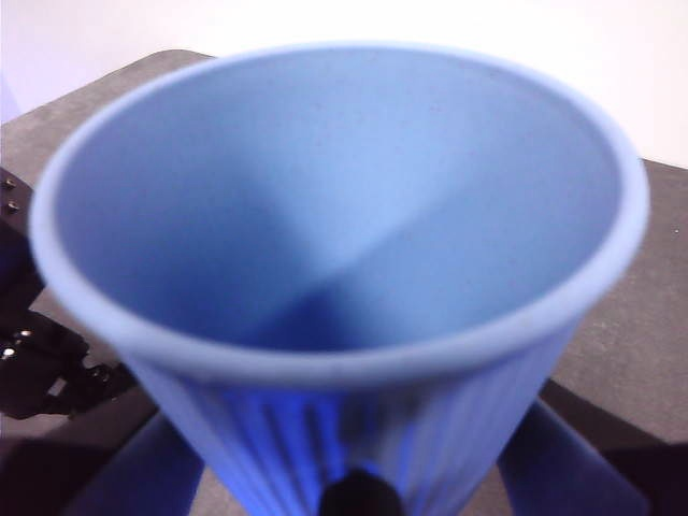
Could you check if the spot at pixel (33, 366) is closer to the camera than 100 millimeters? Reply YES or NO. NO.
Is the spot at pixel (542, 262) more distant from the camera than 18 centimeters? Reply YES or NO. NO.
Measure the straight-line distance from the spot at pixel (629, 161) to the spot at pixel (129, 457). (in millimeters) Just about 83 millimeters.
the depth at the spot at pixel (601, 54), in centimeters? Close to 60.6 centimeters.
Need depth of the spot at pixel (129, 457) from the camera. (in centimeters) About 7.4 centimeters from the camera.
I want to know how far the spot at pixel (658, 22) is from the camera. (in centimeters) 55.7 centimeters from the camera.
